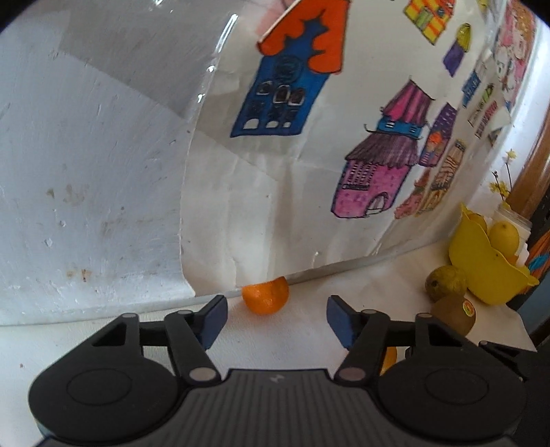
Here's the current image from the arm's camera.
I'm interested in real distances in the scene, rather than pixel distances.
distance the spot at pixel <307, 289> to the spot at pixel <245, 275> ... 9.9 cm
distance the spot at pixel <463, 80> to the spot at pixel <369, 291> ... 22.5 cm
distance the spot at pixel <116, 332> to the spot at pixel <147, 254> ... 5.2 cm
measured depth of the spot at pixel <369, 291> ... 25.0 cm
the spot at pixel <116, 332> depth value ... 7.8 cm
depth at the spot at pixel <307, 289> ... 21.7 cm
